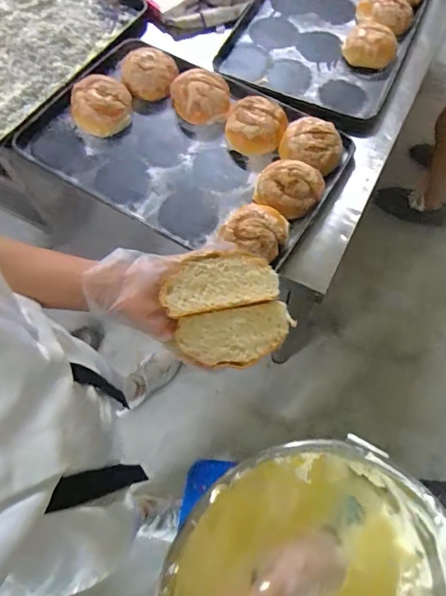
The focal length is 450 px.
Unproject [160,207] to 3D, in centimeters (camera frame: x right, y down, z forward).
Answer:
(-11.8, -17.7, 85.9)

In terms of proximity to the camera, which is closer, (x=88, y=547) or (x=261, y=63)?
(x=88, y=547)

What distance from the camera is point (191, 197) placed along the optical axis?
2.834 ft

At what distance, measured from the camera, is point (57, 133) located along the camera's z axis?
921mm

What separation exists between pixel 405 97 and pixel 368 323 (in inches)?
30.62

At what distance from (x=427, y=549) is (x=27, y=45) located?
1.184m

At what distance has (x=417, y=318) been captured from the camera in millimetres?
1462

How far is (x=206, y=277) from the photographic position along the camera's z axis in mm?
486

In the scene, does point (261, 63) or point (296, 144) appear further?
point (261, 63)

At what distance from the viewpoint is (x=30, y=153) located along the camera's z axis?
2.880 feet

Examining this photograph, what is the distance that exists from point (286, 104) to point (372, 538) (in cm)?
80.8

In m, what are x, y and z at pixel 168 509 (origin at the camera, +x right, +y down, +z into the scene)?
(-0.140, 0.561, 1.280)

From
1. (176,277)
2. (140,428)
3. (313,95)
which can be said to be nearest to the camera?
(176,277)

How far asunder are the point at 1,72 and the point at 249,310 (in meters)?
0.835

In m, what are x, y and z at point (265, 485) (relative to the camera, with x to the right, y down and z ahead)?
(0.071, 0.296, 0.739)

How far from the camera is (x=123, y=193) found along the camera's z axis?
86.0 centimetres

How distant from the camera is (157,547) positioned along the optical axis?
4.315ft

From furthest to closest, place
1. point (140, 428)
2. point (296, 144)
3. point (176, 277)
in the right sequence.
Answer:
point (140, 428), point (296, 144), point (176, 277)

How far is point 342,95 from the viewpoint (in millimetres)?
928

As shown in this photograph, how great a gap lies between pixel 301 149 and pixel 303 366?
79.9 cm

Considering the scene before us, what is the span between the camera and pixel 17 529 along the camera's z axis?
1.039 ft

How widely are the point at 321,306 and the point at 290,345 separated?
178 millimetres

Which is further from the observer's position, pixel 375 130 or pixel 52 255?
pixel 375 130
